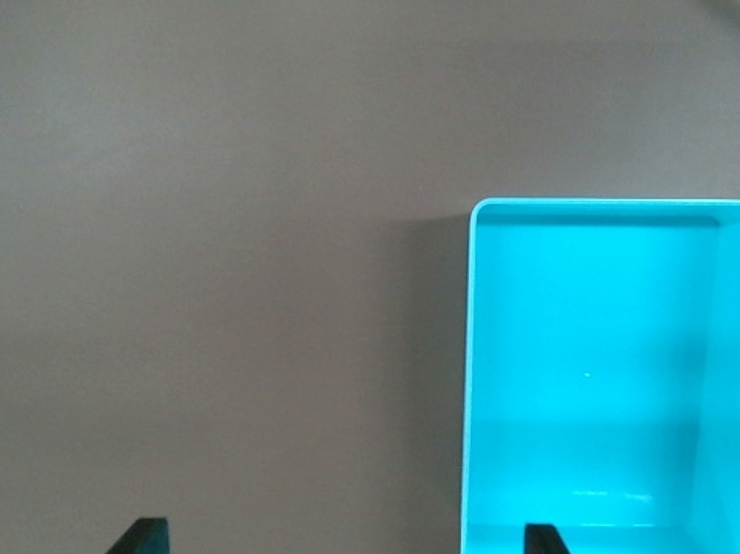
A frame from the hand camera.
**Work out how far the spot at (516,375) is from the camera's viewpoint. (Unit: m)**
0.550

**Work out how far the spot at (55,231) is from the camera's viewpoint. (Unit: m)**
0.557

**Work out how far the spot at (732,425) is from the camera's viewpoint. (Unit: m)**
0.502

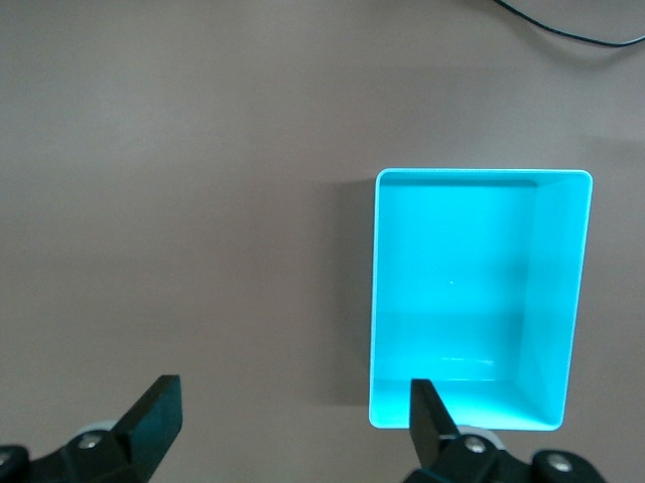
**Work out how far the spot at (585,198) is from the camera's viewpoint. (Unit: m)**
0.440

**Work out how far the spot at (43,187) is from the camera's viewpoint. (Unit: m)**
0.545

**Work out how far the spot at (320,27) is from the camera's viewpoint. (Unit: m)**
0.501

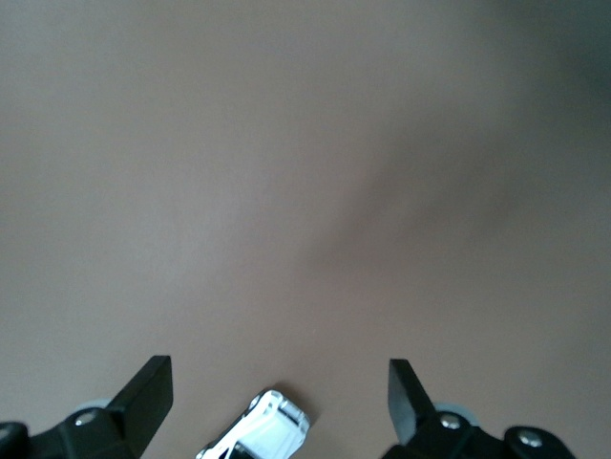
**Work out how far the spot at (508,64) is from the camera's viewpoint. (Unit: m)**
0.262

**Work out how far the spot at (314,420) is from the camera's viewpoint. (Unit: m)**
0.329

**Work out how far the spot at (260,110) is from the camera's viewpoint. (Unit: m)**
0.282

